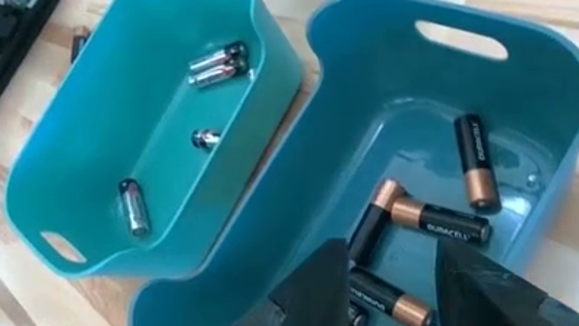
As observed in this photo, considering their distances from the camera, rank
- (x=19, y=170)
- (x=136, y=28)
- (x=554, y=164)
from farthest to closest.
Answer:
1. (x=136, y=28)
2. (x=19, y=170)
3. (x=554, y=164)

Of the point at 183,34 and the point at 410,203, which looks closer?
the point at 410,203

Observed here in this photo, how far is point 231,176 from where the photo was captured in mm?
301

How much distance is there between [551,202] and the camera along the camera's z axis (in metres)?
0.152

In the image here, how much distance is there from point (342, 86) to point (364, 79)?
1.3 centimetres

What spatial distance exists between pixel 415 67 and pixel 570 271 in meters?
0.126

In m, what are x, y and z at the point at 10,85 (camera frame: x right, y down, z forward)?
(-0.335, -0.093, 0.616)

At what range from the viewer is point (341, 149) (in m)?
0.279

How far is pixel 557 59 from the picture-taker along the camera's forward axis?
0.167 m

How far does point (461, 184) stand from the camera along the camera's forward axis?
240 millimetres

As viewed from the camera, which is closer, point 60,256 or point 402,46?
point 402,46

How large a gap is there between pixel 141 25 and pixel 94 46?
0.037m

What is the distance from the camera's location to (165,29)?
382 millimetres

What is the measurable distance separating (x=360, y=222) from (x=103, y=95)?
0.738 ft

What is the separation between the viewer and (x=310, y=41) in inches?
9.53

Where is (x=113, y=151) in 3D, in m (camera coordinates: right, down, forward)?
(-0.134, -0.009, 0.383)

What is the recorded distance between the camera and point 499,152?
0.235 m

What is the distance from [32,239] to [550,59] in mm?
303

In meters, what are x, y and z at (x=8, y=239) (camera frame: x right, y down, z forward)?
(-0.266, 0.073, 0.479)

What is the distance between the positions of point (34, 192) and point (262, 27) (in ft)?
0.653

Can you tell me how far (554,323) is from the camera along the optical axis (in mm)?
61

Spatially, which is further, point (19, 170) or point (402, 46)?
point (19, 170)

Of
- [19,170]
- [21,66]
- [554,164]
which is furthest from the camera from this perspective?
[21,66]
